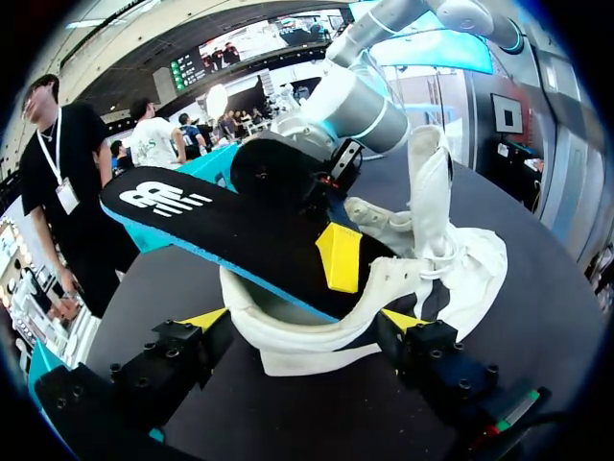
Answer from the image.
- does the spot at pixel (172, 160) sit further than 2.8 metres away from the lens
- no
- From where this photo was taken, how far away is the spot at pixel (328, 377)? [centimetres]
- roughly 15.1 centimetres
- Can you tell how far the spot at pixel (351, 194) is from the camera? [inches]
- roughly 16.0 inches
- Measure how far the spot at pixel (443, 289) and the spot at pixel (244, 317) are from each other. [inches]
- roughly 5.6 inches
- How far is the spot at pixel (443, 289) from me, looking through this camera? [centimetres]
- roughly 12.2 centimetres
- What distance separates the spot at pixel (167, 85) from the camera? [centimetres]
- roughly 401.6 centimetres
